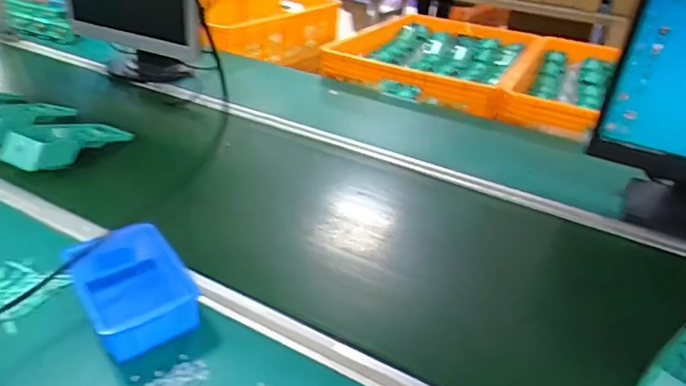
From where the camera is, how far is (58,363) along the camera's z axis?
48.2cm

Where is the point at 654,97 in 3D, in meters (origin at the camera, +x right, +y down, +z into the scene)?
(0.705, -0.217, 1.126)

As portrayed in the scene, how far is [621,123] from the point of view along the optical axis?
820 mm

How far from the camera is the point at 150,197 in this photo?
705mm

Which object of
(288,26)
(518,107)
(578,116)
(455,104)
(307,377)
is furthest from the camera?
(288,26)

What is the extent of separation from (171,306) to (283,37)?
1342mm

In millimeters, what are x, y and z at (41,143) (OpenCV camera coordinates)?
(-466, -77, 770)

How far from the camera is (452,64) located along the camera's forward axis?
4.860 ft

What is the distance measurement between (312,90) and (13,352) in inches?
38.46

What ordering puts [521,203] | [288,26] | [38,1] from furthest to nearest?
[288,26], [38,1], [521,203]

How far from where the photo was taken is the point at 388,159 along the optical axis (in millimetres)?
997

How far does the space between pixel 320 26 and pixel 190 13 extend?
0.859 metres

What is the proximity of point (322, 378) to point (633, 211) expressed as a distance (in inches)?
28.56

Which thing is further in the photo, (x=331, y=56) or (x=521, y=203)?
(x=331, y=56)

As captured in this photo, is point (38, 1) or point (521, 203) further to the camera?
point (38, 1)

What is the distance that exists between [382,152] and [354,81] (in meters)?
0.361

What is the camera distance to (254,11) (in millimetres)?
2020

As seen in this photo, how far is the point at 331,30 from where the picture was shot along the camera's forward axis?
1857 mm

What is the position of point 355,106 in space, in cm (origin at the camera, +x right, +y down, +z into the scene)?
(3.1, -21.4, 123.0)

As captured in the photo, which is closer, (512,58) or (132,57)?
(132,57)

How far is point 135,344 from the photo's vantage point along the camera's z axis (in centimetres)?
48.7

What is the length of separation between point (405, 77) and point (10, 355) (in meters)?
0.998

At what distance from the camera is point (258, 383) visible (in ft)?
1.521
